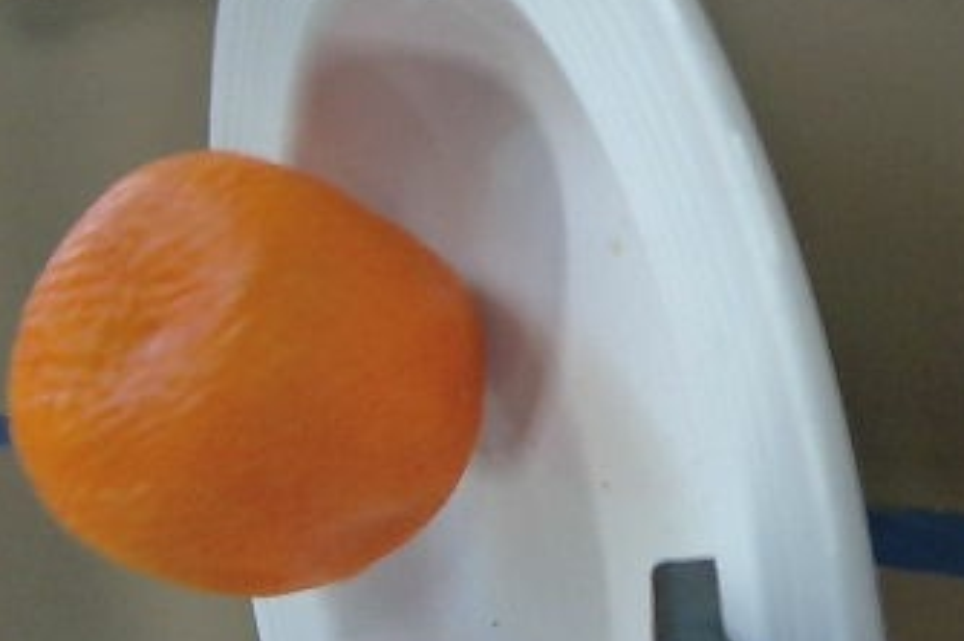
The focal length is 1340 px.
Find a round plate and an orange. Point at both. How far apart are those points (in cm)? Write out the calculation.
Round plate: at (466, 33), depth ≈ 22.3 cm
Orange: at (246, 373), depth ≈ 22.3 cm
Difference across the image ≈ 6.7 cm
Depth difference = 22.3 - 22.3 = 0.0 cm
Distance = √(difference across the image² + depth difference²) = √(6.7² + 0.0²) = 6.7 cm
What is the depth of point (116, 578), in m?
0.354
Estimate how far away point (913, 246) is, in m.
0.199
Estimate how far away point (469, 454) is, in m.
0.241
